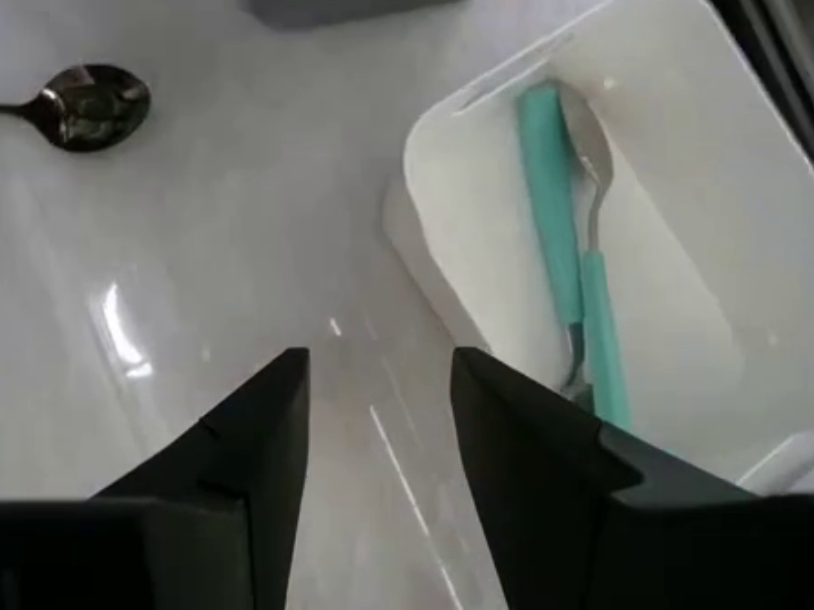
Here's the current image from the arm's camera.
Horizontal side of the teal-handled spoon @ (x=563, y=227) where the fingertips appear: left
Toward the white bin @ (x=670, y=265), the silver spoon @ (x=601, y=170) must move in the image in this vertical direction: down.
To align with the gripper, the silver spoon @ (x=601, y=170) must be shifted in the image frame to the left.
